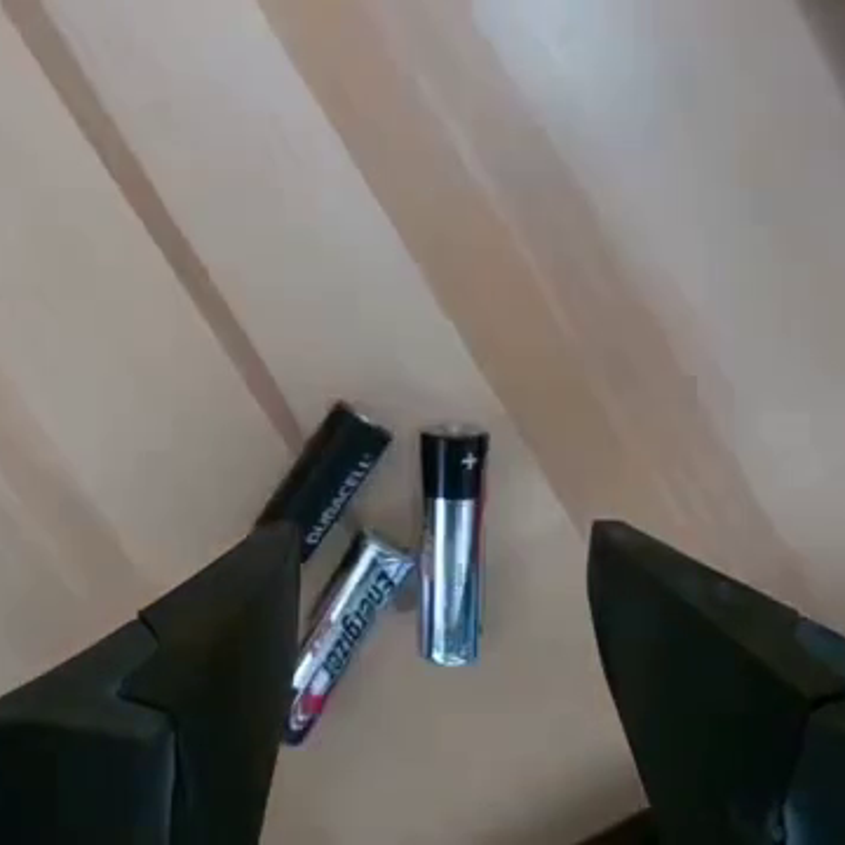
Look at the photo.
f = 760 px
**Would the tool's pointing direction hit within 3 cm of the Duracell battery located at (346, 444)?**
yep

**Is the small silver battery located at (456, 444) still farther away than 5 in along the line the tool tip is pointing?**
nope

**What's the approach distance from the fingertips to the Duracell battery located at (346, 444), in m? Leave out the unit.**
0.049

